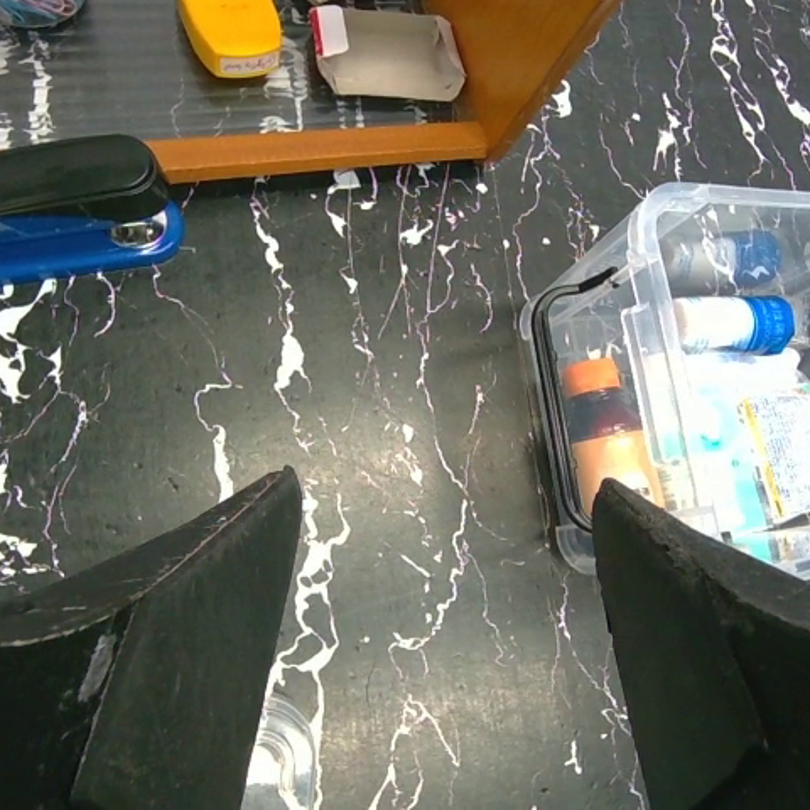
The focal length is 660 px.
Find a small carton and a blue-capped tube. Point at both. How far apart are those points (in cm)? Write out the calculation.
Small carton: at (387, 51), depth ≈ 35.3 cm
Blue-capped tube: at (733, 319), depth ≈ 38.6 cm
Offset across the image ≈ 24.3 cm
Depth offset = 38.6 - 35.3 = 3.3 cm
Total distance = sqrt(offset across the image^2 + depth offset^2) = sqrt(24.3^2 + 3.3^2) = 24.5 cm
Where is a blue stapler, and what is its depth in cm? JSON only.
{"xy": [41, 210], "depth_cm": 25.1}
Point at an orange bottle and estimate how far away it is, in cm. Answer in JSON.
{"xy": [606, 424], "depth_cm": 32.6}
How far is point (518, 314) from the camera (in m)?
0.374
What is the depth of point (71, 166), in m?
0.253
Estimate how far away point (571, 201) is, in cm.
40.4
